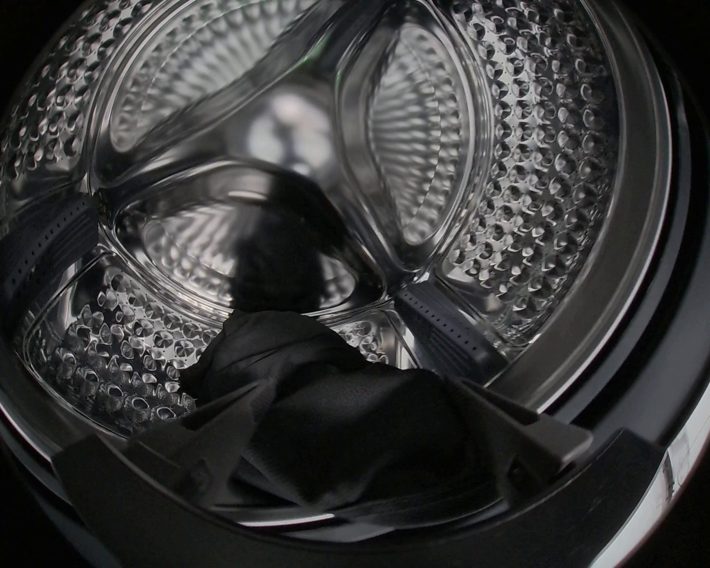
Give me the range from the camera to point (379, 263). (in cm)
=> The depth is 25.5 centimetres.
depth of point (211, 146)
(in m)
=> 0.124 metres.
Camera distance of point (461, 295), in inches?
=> I'd say 9.3 inches.
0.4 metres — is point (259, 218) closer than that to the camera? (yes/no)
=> yes
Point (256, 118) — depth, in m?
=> 0.120 metres from the camera.
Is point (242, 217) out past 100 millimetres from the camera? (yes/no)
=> yes
